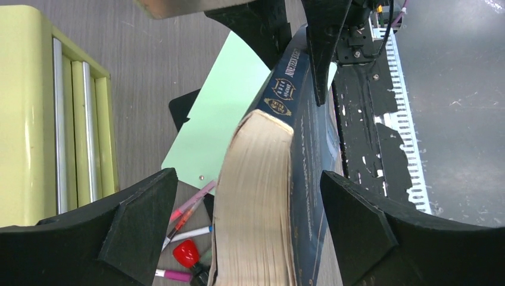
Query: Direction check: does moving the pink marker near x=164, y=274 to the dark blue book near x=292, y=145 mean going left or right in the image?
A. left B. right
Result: B
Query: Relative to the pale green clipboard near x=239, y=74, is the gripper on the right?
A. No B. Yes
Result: B
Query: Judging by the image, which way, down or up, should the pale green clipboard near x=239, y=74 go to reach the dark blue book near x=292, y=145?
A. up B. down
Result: B
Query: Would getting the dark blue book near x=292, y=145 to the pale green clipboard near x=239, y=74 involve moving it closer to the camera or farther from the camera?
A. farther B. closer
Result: A
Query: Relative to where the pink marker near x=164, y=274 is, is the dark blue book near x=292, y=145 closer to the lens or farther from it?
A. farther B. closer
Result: B
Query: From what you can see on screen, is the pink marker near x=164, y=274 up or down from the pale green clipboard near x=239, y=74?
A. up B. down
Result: B
